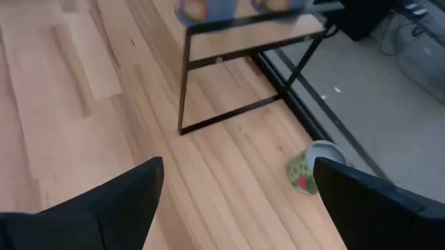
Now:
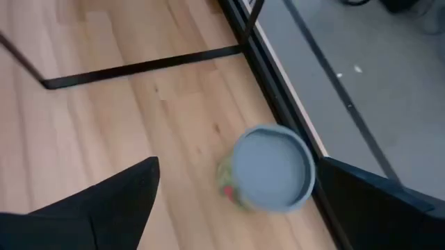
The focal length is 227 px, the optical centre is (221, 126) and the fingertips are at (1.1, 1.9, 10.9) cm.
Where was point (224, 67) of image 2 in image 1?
[274, 109]
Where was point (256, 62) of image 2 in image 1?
[293, 103]
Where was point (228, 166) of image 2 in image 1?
[303, 165]
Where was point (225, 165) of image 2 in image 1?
[299, 165]
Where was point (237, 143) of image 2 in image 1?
[306, 152]
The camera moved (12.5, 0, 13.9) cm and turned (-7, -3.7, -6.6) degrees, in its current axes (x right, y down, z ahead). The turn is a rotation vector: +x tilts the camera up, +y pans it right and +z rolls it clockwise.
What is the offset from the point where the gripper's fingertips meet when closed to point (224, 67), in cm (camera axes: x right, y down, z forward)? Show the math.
In image 1: (274, 109)
Lens distortion: small
With the camera's turn undone = (274, 109) rotated by (7, 3.7, 6.6) degrees = (294, 88)
Shift in x = 294 - 224 = 70 px
Pixels from centre = 294 - 221 = 73 px
Depth = (focal length × move right - pixels from centre × move ahead) / shift = (227 × 12.5 - 73 × 13.9) / 70 = (2837.5 - 1014.7) / 70 = 1822.8 / 70 = 26.0 cm
Right of the camera = (x - centre x) × depth / focal length = (224 - 221) × 26.0 / 227 = 0.3 cm
Down from the camera = (y - centre y) × depth / focal length = (67 - 126) × 26.0 / 227 = -6.8 cm
Offset = (right, down, depth) - fingertips = (0.3, -6.8, 26.0) - (1.1, 1.9, 10.9) = (-0.8, -8.7, 15.1) cm
Between the fingers? no
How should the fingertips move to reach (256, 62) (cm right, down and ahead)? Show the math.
In image 1: (293, 103)
Lens distortion: small
With the camera's turn undone = (293, 103) rotated by (7, 3.7, 6.6) degrees = (315, 83)
Shift in x = 315 - 256 = 59 px
Pixels from centre = 315 - 221 = 94 px
Depth = (focal length × move right - pixels from centre × move ahead) / shift = (227 × 12.5 - 94 × 13.9) / 59 = (2837.5 - 1306.6) / 59 = 1530.9 / 59 = 25.9 cm
Right of the camera = (x - centre x) × depth / focal length = (256 - 221) × 25.9 / 227 = 4.0 cm
Down from the camera = (y - centre y) × depth / focal length = (62 - 126) × 25.9 / 227 = -7.3 cm
Offset = (right, down, depth) - fingertips = (4.0, -7.3, 25.9) - (1.1, 1.9, 10.9) = (2.9, -9.2, 15.0) cm
Between the fingers? no
